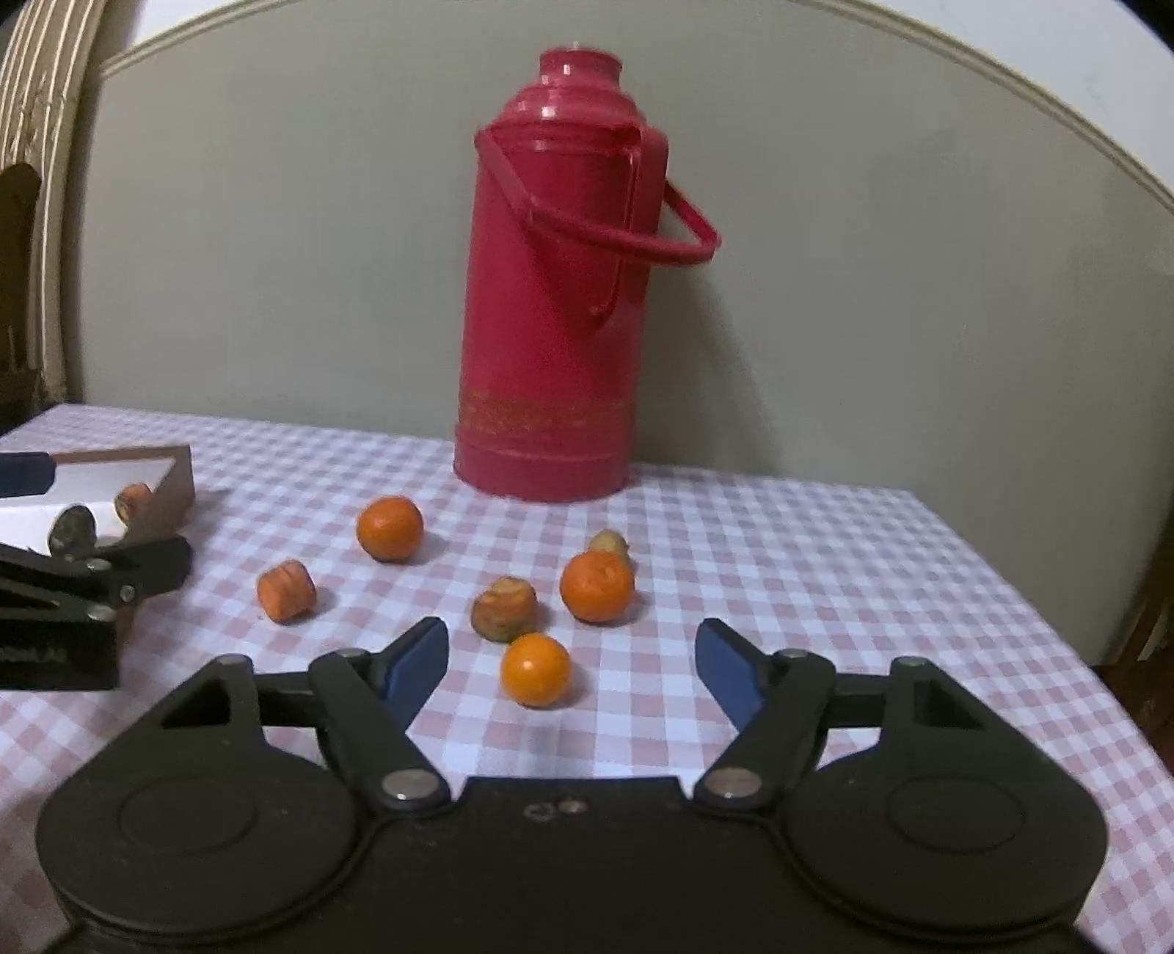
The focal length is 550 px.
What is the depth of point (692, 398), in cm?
53.2
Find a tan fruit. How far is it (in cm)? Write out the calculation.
Pixel: (503, 614)
Opposite edges: (472, 609), (536, 609)
Apparent size = 536 − 472 = 64 px
True size ≈ 3.1 cm
Distance from the camera = focal length × true size / apparent size = 550 × 3.1 / 64 = 26.6 cm
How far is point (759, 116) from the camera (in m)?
0.420
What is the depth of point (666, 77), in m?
0.414
